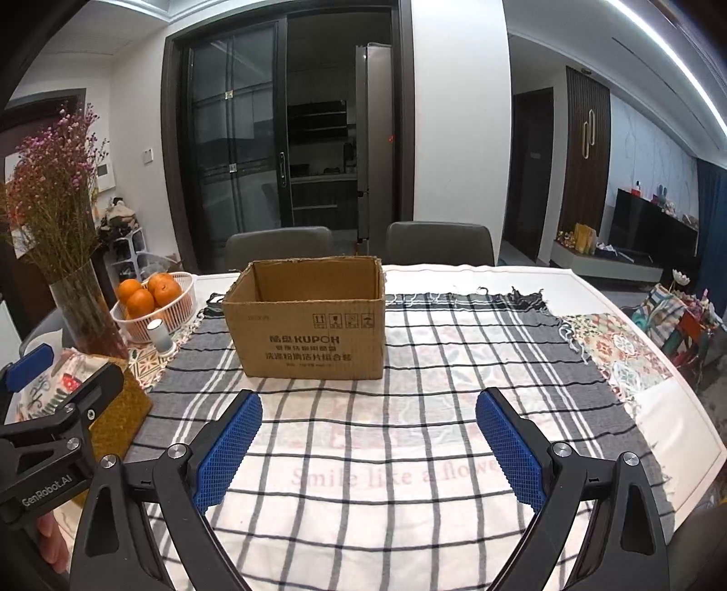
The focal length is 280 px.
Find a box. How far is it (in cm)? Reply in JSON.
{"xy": [299, 317], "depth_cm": 36.6}
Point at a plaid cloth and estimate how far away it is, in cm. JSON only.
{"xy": [369, 485], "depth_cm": 28.6}
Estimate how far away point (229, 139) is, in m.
1.320
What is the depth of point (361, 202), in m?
1.730
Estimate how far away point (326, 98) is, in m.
2.701
